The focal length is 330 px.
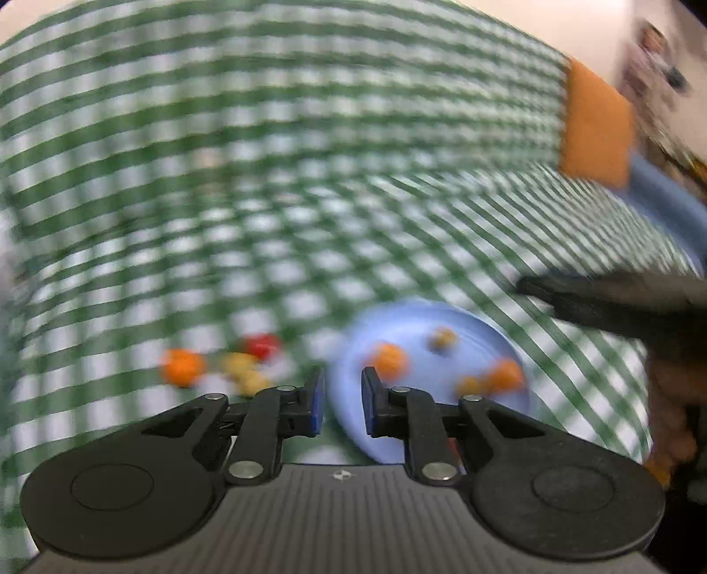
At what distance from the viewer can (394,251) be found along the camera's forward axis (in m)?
0.46

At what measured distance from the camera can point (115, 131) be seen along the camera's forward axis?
35.3cm

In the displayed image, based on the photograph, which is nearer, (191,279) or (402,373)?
(402,373)

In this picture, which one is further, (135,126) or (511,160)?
(511,160)

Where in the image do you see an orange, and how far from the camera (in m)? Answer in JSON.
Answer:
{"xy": [389, 360], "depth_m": 0.288}

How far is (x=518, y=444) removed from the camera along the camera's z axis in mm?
62

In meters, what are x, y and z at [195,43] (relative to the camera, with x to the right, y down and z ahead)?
(-0.226, -0.381, 0.349)

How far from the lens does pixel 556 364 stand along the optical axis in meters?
0.33

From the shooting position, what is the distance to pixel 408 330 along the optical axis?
353mm

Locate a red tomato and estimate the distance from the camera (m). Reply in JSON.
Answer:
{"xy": [262, 345], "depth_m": 0.313}

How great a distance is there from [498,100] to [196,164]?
0.71m

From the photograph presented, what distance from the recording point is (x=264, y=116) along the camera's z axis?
1.536 feet

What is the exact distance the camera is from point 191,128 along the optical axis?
1.373 ft

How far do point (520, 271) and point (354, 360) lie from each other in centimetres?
31.9

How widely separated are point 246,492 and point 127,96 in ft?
1.72

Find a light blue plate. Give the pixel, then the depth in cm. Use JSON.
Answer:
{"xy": [411, 322], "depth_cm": 35.6}

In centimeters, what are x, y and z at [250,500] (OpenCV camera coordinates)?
(-1.7, 3.7, 4.9)

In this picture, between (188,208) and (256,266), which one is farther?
(188,208)

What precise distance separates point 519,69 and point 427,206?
559 millimetres

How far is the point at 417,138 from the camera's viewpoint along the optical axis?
0.62m
